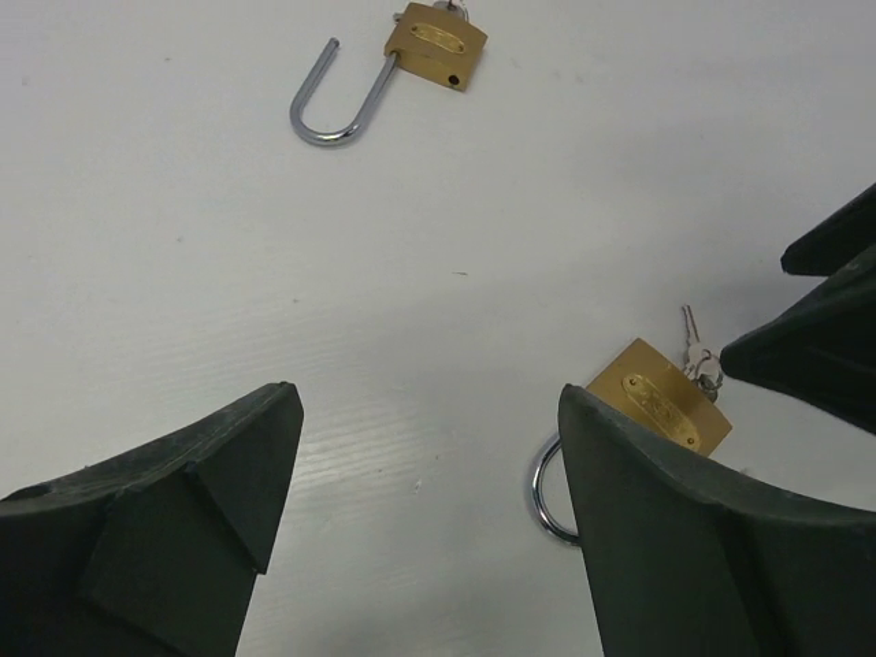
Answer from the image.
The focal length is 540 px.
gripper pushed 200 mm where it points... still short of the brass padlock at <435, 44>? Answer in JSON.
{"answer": true}
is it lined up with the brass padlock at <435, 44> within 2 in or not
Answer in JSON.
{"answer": true}
